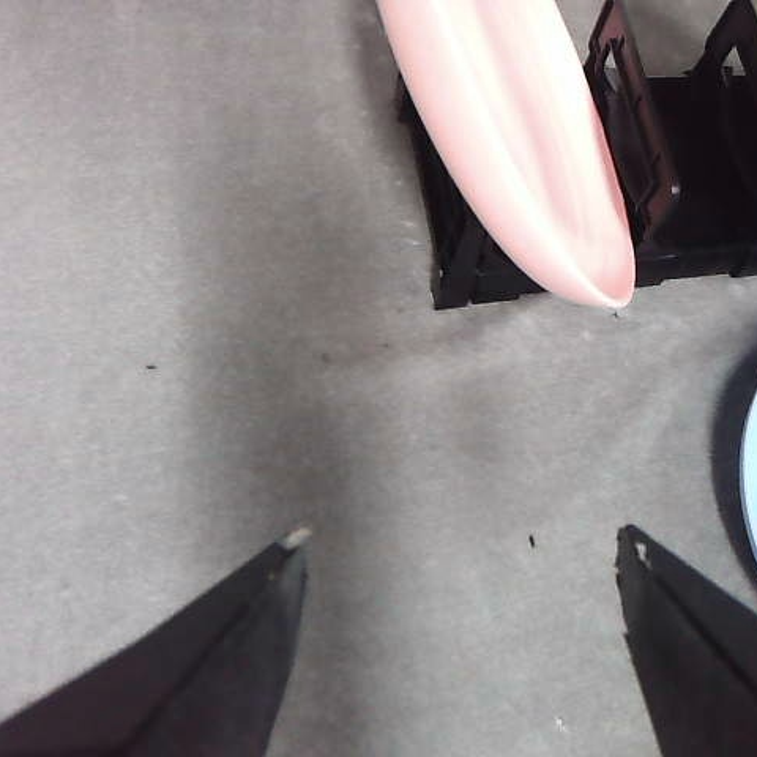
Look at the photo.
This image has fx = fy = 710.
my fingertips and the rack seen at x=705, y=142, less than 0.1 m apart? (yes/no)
No.
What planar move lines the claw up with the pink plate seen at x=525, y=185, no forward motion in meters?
0.018 m to the right / 0.050 m up.
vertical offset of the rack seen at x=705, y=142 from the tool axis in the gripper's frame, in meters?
0.055 m up.
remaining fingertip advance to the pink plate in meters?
About 0.122 m.
